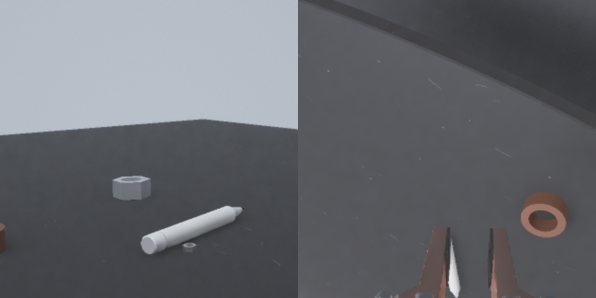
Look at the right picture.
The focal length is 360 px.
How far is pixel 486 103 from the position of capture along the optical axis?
33.9 centimetres

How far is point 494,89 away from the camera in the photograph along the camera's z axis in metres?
0.327

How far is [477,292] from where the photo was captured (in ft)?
1.734

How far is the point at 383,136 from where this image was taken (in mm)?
419

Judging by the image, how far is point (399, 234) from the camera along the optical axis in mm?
518

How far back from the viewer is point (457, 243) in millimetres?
476

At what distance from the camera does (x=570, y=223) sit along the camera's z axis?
379mm
